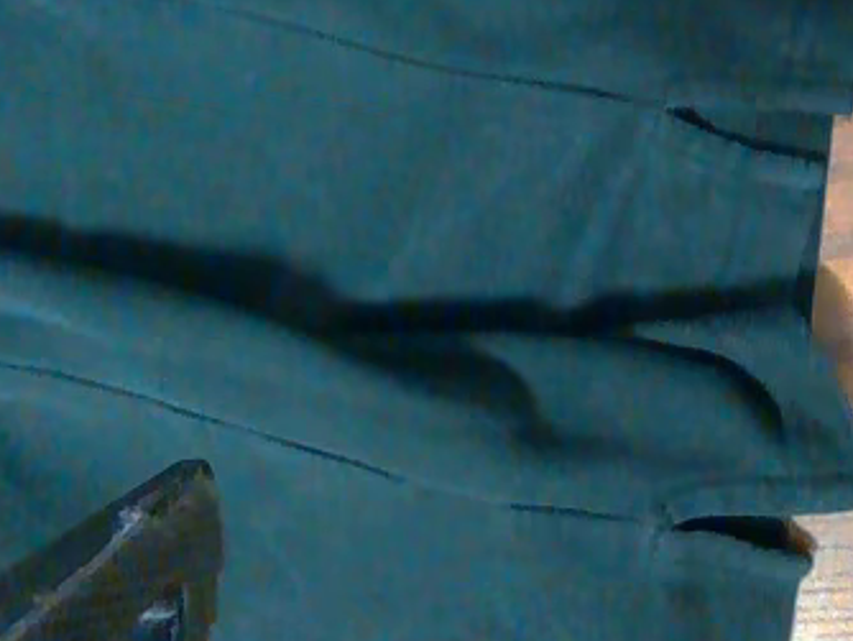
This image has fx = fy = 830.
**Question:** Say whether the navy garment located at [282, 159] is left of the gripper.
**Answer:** Yes

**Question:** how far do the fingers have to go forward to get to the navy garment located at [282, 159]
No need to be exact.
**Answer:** About 6in.

